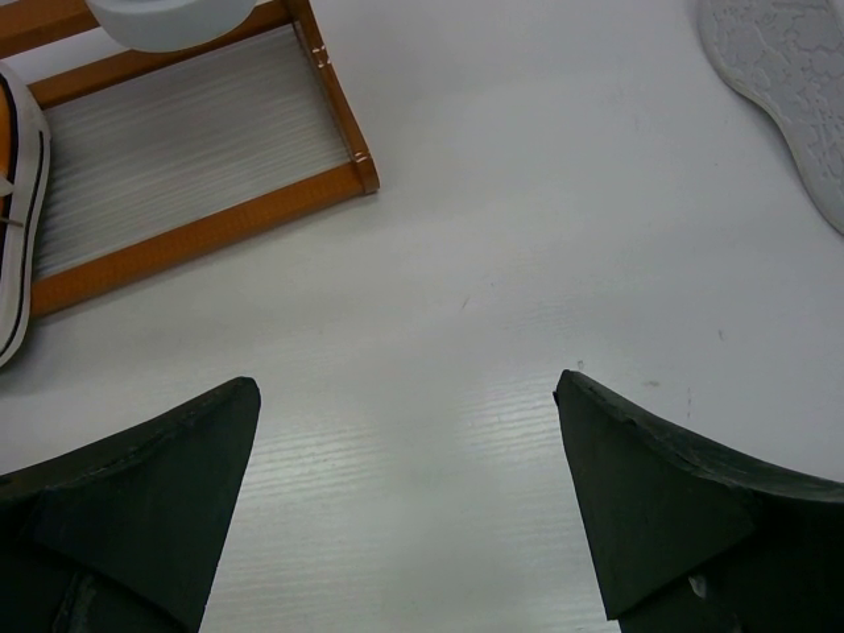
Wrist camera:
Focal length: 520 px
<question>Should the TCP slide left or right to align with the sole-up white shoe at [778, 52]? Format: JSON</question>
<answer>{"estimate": "right"}</answer>
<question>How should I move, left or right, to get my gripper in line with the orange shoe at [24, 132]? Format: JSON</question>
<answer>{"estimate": "left"}</answer>
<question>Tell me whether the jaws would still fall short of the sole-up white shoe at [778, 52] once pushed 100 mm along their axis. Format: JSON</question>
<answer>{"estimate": true}</answer>
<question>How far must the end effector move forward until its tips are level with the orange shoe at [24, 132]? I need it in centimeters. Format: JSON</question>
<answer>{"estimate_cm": 23.8}</answer>
